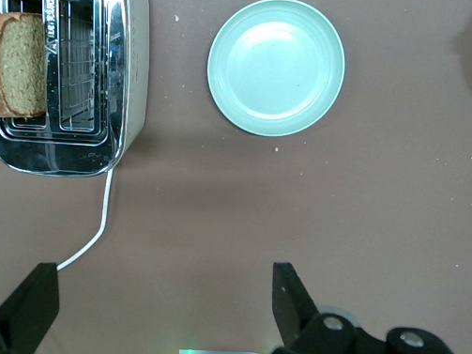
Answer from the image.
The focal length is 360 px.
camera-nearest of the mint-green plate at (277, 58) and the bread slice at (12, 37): bread slice
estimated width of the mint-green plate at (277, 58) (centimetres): 19.7
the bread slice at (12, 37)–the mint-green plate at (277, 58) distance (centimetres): 35.8
